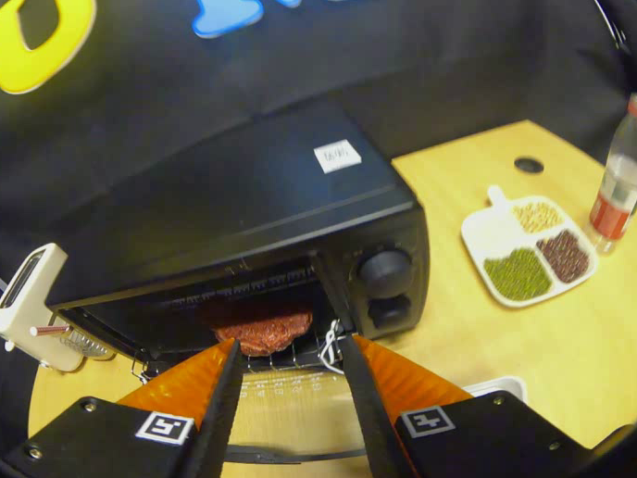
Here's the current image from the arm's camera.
Estimate depth: the electric oven at column 256, row 236.
A: 18.5 cm
B: 31.4 cm
A
What's the as-the-crow-flies distance from the spot at pixel column 61, row 205 to the electric oven at column 256, row 236?
A: 28.7 cm
B: 51.3 cm
B
I need to know which is nearer the camera, the spot at pixel column 75, row 264 or the spot at pixel column 481, row 328.
A: the spot at pixel column 75, row 264
B: the spot at pixel column 481, row 328
A
Which is nearer to the camera, would you say: the spot at pixel column 516, row 194 or the spot at pixel column 431, row 320?
A: the spot at pixel column 516, row 194
B: the spot at pixel column 431, row 320
B
Let me check the distance from the spot at pixel column 75, row 264 to the spot at pixel column 516, row 194.
A: 267.1 cm
B: 573.8 cm
C: 57.9 cm
D: 124.3 cm
C
Please determine whether the spot at pixel column 300, row 31 is closer to the camera than the spot at pixel column 61, row 205.
A: Yes
B: No
A
Under 59 cm from the camera, the spot at pixel column 482, row 367?
A: No
B: Yes
B
